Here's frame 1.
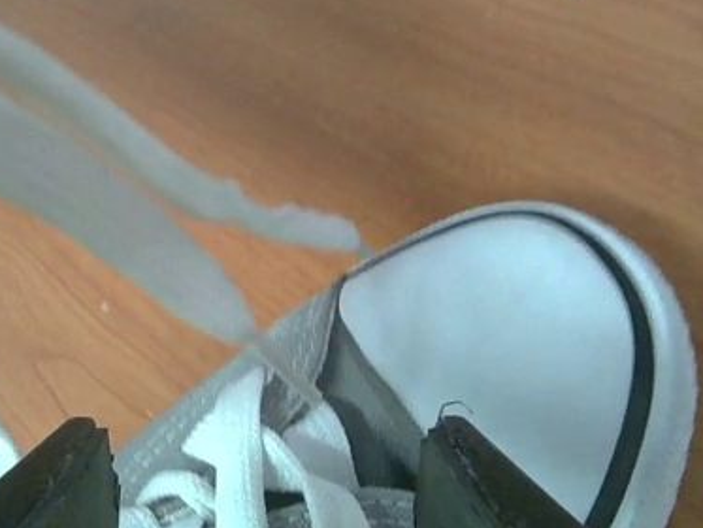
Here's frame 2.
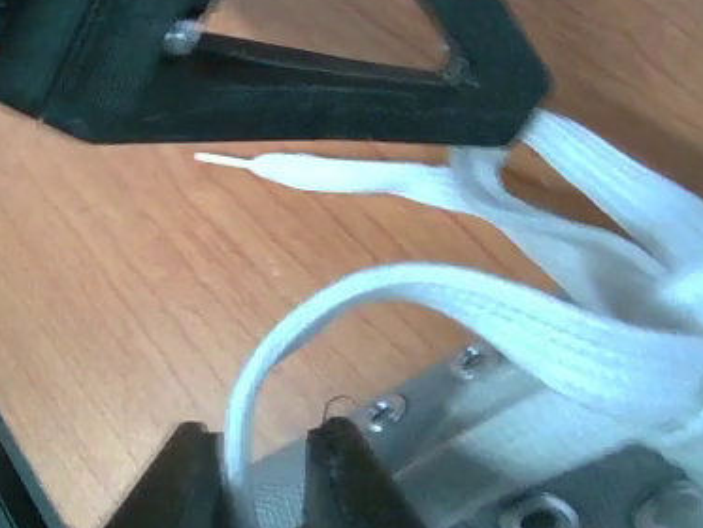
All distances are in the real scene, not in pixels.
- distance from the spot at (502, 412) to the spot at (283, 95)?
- 54 mm
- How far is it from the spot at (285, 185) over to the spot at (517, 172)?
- 57 mm
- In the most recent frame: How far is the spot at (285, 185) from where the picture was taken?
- 189 mm
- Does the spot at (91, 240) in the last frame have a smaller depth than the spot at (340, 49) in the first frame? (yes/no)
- Yes
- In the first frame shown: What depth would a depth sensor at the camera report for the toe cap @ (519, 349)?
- 144 mm
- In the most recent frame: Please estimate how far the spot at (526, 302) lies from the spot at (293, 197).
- 108 mm
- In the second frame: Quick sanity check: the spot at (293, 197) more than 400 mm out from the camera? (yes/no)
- No
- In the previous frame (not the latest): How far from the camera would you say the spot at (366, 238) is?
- 217 mm
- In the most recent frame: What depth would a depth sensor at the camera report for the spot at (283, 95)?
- 110 mm
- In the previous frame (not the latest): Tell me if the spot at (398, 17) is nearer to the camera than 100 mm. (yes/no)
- No
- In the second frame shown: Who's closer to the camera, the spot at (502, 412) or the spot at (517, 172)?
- The spot at (502, 412)
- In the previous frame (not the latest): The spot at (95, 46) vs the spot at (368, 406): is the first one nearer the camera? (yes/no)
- No
